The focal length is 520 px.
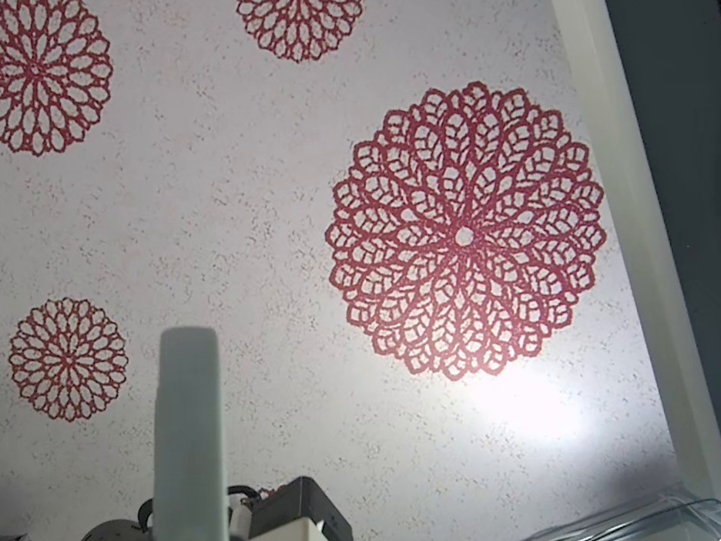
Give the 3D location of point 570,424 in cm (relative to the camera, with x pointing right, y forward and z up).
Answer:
(28.6, 90.1, -21.4)

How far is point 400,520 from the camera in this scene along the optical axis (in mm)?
839

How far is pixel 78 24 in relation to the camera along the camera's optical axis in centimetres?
59.7

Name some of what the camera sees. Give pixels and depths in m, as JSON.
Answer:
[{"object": "case", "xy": [186, 451], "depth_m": 0.072}]

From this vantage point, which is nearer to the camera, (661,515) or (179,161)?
(179,161)

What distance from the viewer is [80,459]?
668 mm

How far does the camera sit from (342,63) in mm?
717

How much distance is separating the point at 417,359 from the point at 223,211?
0.347 meters

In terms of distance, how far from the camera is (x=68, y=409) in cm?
65.3

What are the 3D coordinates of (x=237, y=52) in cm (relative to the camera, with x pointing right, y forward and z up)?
(-16.4, 67.0, 27.1)

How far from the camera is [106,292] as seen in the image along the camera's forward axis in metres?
0.650

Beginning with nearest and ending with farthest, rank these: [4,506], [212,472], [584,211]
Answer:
[212,472], [4,506], [584,211]

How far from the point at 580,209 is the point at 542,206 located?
0.177 ft

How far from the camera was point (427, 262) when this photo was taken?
79.5cm

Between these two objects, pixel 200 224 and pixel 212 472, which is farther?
pixel 200 224

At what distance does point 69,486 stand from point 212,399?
2.507 ft

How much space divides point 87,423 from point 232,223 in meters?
0.341

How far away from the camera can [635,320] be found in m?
0.908
